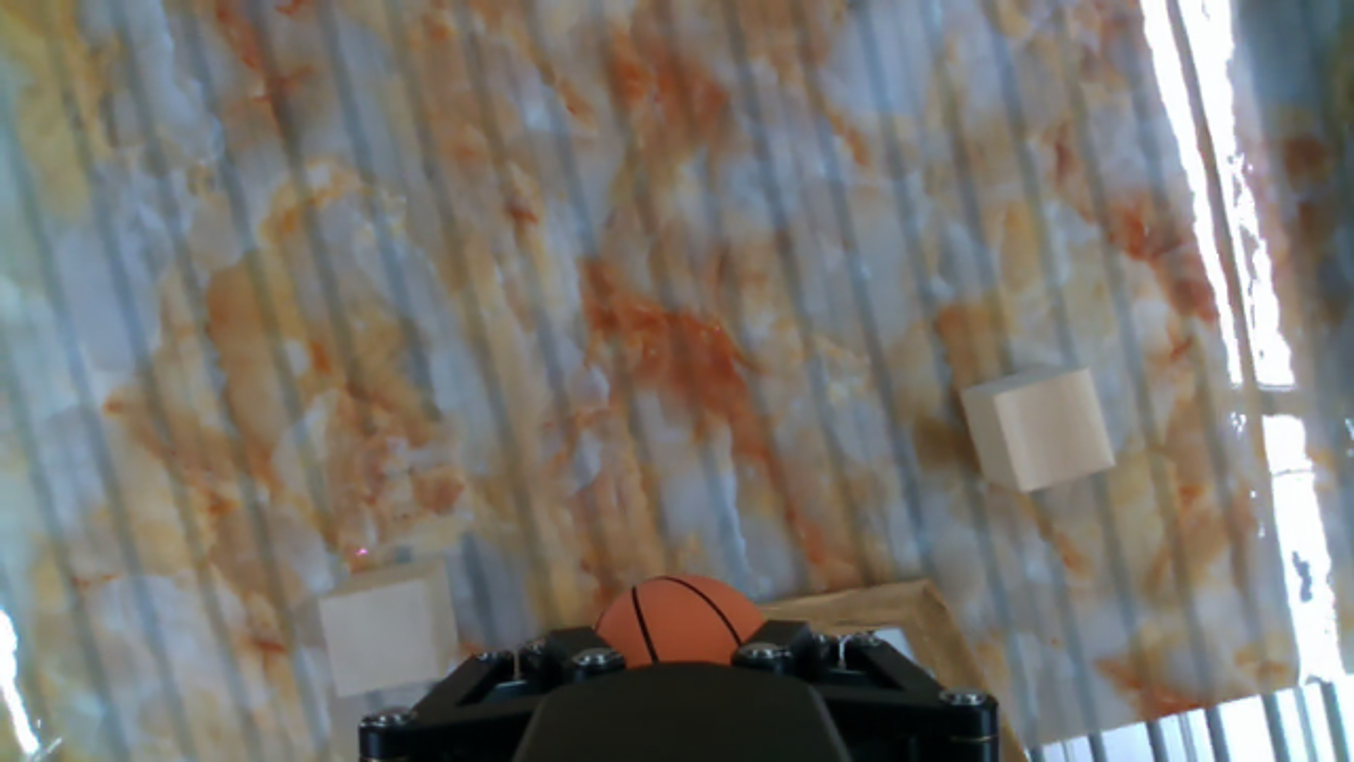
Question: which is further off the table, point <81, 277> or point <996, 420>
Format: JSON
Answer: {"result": "point <996, 420>"}

